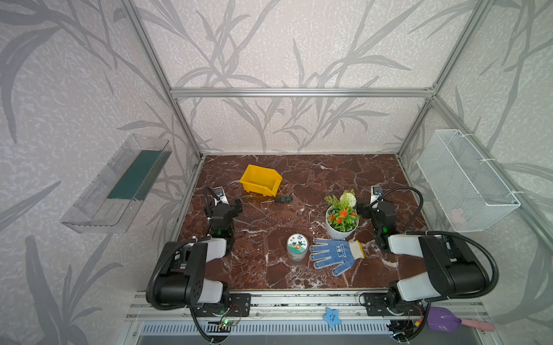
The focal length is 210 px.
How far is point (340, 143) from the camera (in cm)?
123.3
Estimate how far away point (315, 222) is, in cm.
96.3
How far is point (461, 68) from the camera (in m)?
0.841
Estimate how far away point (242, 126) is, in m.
1.132
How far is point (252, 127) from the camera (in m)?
1.137
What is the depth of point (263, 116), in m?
1.085
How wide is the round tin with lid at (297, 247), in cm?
8.4
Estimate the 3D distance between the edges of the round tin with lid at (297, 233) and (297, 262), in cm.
11.0
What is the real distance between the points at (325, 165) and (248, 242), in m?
0.574
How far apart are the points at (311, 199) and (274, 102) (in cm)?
50.6
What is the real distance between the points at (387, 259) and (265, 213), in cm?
55.4
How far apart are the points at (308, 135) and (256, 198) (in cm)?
45.2
